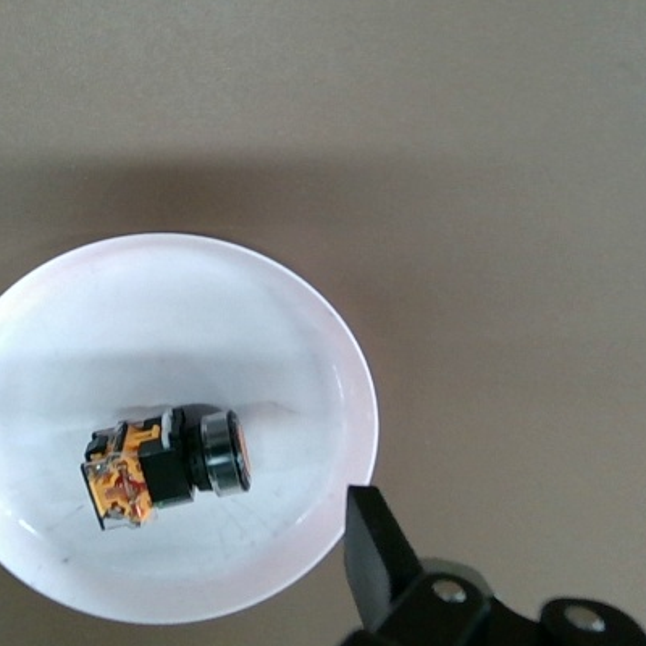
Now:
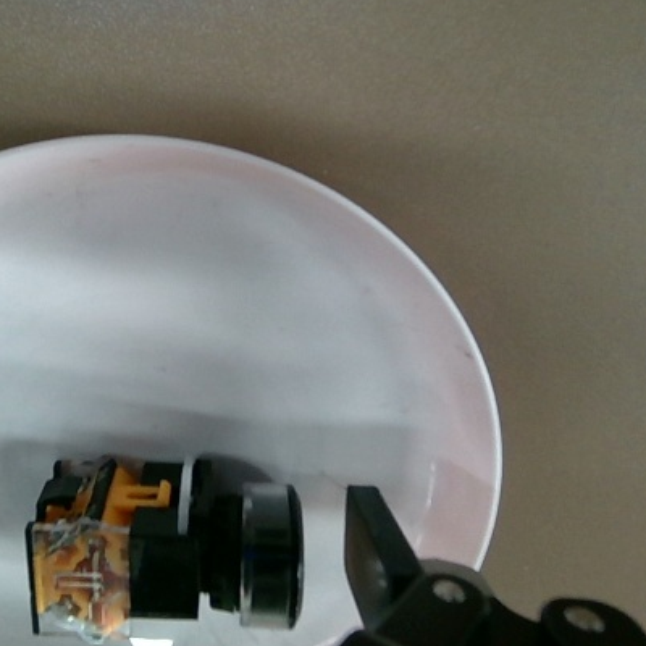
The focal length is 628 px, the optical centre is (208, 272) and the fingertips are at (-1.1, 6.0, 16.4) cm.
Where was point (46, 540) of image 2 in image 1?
[93, 471]
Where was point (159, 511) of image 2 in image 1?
[153, 441]
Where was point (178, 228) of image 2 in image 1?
[154, 278]
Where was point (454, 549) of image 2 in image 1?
[363, 431]
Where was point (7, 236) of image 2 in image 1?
[58, 304]
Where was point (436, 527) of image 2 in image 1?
[351, 418]
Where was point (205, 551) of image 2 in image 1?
[182, 456]
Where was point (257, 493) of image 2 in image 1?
[209, 420]
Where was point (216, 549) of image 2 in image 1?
[190, 454]
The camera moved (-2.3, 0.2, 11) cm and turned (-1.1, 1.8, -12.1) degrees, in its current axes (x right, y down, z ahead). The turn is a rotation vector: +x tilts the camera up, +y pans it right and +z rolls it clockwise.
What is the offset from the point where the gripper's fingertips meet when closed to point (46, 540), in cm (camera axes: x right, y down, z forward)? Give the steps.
In image 1: (93, 471)
Lens distortion: small
Without the rotation = (93, 471) rotated by (1.1, -1.8, 12.1) degrees = (35, 429)
Parallax in y = 429 − 540 = -111 px
Pixels from centre = 429 − 272 = 157 px
Depth = (focal length × move down − pixels from centre × move ahead) ÷ parallax = (628 × 0.2 − 157 × 11) ÷ (-111) = (125.6 − 1727) ÷ (-111) = -1601.4 ÷ (-111) = 14.4 cm
Right of the camera = (x − centre x) × depth ÷ focal length = (46 − 208) × 14.4 ÷ 628 = -3.7 cm
Down from the camera = (y − centre y) × depth ÷ focal length = (540 − 272) × 14.4 ÷ 628 = 6.1 cm
Offset = (right, down, depth) − fingertips = (-3.7, 6.1, 14.4) − (-1.1, 6.0, 16.4) = (-2.6, 0.1, -2.0) cm
Would the fingertips close on that exact spot? maybe
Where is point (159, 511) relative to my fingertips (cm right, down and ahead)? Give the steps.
In image 1: (153, 441)
Lens distortion: small
Without the rotation = (153, 441) rotated by (1.1, -1.8, 12.1) degrees = (101, 412)
Parallax in y = 412 − 511 = -99 px
Pixels from centre = 412 − 272 = 140 px
Depth = (focal length × move down − pixels from centre × move ahead) ÷ parallax = (628 × 0.2 − 140 × 11) ÷ (-99) = (125.6 − 1540) ÷ (-99) = -1414.4 ÷ (-99) = 14.3 cm
Right of the camera = (x − centre x) × depth ÷ focal length = (159 − 208) × 14.3 ÷ 628 = -1.1 cm
Down from the camera = (y − centre y) × depth ÷ focal length = (511 − 272) × 14.3 ÷ 628 = 5.4 cm
Offset = (right, down, depth) − fingertips = (-1.1, 5.4, 14.3) − (-1.1, 6.0, 16.4) = (0.0, -0.6, -2.1) cm
Would the fingertips close on that exact spot? yes
